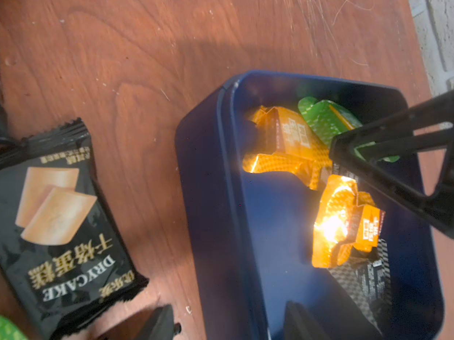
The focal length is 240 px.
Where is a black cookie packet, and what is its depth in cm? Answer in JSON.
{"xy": [29, 191], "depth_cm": 10.1}
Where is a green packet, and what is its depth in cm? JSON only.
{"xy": [329, 118], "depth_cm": 18.3}
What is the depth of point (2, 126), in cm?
10.3
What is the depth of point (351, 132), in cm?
16.5
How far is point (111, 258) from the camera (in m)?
0.11
